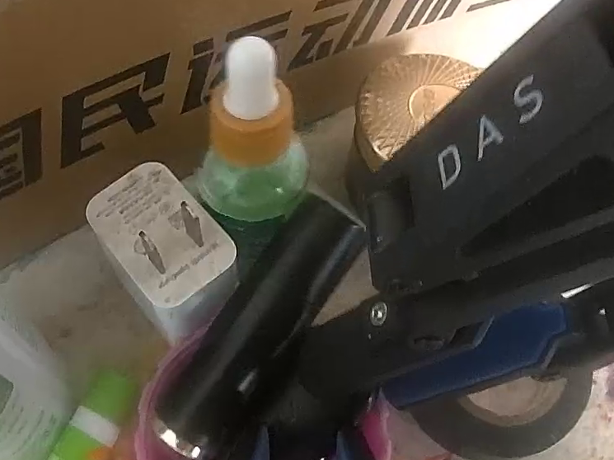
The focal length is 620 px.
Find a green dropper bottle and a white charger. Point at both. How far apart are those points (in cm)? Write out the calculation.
Green dropper bottle: pixel (252, 157), depth ≈ 14.2 cm
White charger: pixel (161, 247), depth ≈ 15.3 cm
Difference across the image ≈ 3.1 cm
Depth difference = 15.3 - 14.2 = 1.1 cm
Straight-line distance = √(difference across the image² + depth difference²) = √(3.1² + 1.1²) = 3.3 cm
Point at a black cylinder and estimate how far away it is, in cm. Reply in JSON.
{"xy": [256, 342], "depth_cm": 14.3}
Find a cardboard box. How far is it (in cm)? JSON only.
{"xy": [153, 0], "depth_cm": 13.1}
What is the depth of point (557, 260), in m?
0.084
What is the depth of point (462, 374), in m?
0.141
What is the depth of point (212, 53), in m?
0.159
